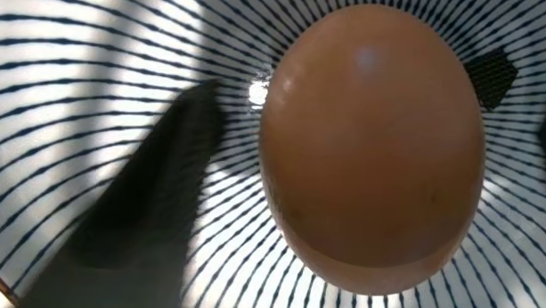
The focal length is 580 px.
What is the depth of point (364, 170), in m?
0.10
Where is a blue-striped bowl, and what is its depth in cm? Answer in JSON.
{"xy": [48, 40], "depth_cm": 11.2}
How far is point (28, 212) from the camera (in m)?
0.13
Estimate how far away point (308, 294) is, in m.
0.17
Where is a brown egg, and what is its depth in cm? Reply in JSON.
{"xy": [370, 157], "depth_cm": 9.8}
